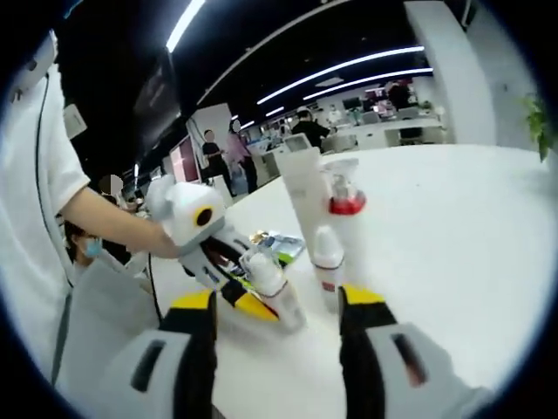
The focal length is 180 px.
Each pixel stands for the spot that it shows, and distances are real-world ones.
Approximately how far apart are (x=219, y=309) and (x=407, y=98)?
438.7cm

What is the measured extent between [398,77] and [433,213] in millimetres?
5522

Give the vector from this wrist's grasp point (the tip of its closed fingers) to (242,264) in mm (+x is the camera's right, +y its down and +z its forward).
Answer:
(-42, -6, 28)

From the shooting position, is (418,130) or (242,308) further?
(418,130)

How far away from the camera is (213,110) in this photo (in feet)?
14.031

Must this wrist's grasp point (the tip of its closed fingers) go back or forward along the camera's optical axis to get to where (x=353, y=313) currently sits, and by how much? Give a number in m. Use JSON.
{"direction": "back", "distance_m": 0.051}

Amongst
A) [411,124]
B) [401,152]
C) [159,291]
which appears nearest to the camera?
[159,291]

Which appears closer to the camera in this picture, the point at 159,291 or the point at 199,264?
the point at 199,264

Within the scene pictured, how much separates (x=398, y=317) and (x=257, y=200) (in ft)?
2.126

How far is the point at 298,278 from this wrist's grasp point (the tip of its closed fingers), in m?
0.160

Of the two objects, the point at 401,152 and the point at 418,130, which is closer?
the point at 401,152

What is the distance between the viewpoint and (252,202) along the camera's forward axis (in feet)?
2.402

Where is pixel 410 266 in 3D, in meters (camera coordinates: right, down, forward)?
(0.190, 0.083, 0.201)

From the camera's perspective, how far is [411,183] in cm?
40.8

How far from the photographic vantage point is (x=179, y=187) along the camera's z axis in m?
0.177

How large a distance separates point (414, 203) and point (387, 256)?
18.1 centimetres

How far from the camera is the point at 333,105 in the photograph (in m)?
4.296

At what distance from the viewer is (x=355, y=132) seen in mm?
2299

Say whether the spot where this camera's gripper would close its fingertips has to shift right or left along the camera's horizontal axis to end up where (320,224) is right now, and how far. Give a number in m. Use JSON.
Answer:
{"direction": "right", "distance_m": 0.039}

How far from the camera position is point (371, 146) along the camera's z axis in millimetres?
1998

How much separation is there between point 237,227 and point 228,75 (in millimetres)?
4021

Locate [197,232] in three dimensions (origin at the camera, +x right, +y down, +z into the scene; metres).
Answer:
(-0.086, 0.026, 0.182)

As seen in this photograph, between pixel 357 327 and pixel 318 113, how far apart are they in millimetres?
5362

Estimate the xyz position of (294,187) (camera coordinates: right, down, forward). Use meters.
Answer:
(0.020, -0.025, 0.213)

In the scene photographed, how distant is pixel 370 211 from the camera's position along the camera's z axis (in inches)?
14.60

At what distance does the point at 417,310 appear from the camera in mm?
140

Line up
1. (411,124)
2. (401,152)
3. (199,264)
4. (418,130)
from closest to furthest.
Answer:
1. (199,264)
2. (401,152)
3. (411,124)
4. (418,130)
